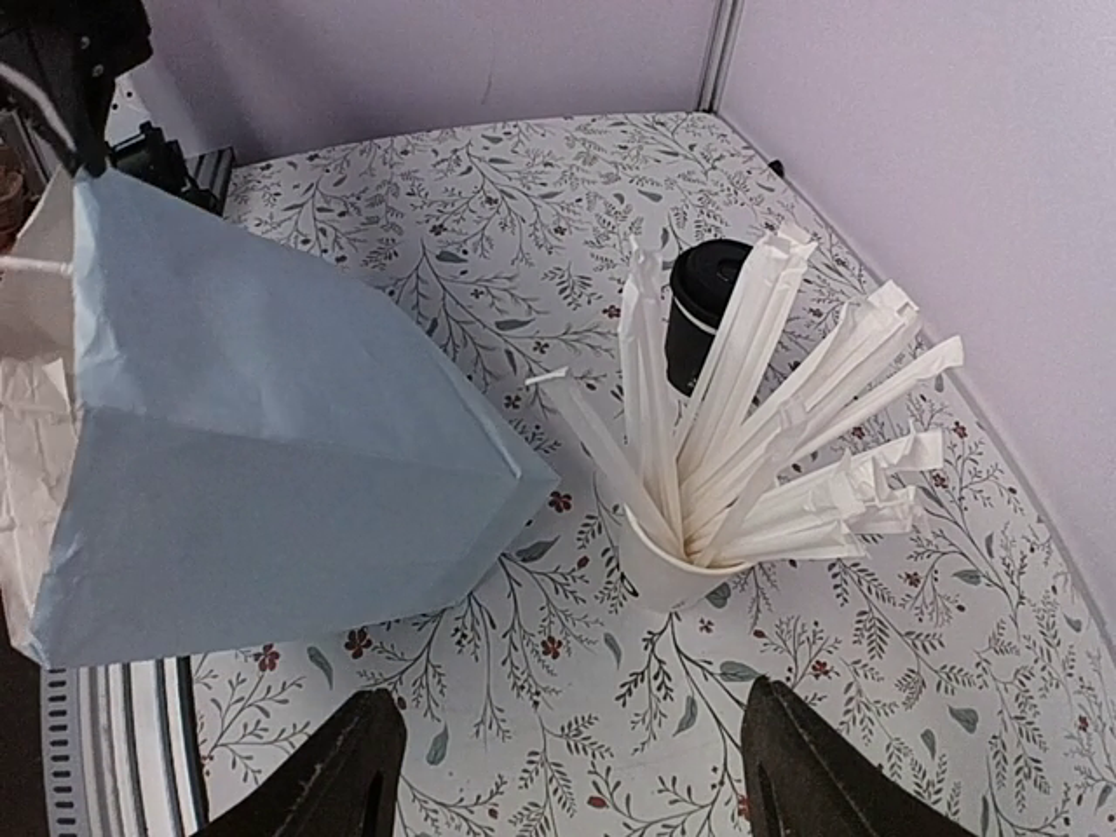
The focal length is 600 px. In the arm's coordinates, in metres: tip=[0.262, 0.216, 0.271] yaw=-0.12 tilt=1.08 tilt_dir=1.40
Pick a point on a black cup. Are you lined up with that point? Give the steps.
Black cup: pixel (707, 269)
Going straight down, the gripper lands at: (530, 772)
Offset right in the image ≈ 0.114 m
Offset up in the image ≈ 0.298 m
Image right, in the arm's axes = (cos(yaw), sin(yaw)) = (cos(-0.12), sin(-0.12)) = (0.993, -0.120)
Image up, in the arm's axes = (-sin(yaw), cos(yaw)) = (0.120, 0.993)
Move = offset right · image right + offset up · image up = 0.114 · (0.993, -0.120) + 0.298 · (0.120, 0.993) = (0.149, 0.282) m
Target = tip + move = (0.262, 0.216) + (0.149, 0.282) = (0.411, 0.498) m
Length of the move = √(0.149² + 0.282²) = 0.319 m
Lined up (within 0.02 m)? 0.319 ≥ 0.02, so no
